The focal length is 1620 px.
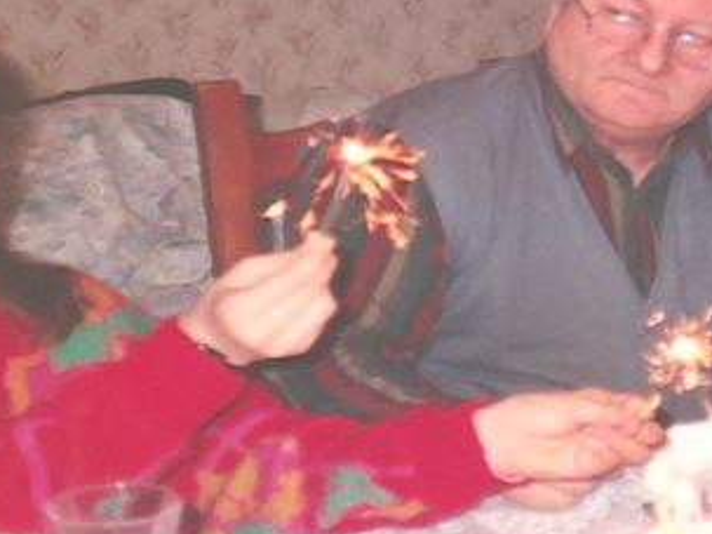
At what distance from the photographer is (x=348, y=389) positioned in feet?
5.52

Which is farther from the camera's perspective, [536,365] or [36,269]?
[536,365]

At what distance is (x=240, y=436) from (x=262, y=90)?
7.87ft

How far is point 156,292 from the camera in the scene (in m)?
2.56

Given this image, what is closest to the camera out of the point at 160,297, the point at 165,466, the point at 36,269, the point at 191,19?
the point at 165,466

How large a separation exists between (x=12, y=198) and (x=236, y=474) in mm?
1175

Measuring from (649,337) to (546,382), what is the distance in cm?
13

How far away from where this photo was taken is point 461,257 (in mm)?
1811

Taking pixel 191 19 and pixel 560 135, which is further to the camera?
pixel 191 19

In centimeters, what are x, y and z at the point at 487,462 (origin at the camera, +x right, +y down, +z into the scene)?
(10, 15, 127)

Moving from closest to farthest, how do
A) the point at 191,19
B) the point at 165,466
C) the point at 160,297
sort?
the point at 165,466
the point at 160,297
the point at 191,19

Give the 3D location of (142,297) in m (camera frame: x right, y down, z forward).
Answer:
(-0.34, 0.05, 2.56)

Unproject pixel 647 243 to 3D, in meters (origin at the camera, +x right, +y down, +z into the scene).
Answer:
(0.33, -0.03, 1.87)

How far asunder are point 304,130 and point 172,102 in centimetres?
100

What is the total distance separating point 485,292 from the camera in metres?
1.83

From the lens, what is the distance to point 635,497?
4.32ft

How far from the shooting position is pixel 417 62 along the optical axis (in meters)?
3.92

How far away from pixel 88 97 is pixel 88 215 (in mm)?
268

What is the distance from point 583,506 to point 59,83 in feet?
7.78

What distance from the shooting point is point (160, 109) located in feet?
8.83

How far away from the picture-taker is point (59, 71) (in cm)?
344

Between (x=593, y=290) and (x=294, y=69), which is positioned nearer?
(x=593, y=290)

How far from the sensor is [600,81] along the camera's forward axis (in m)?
1.80
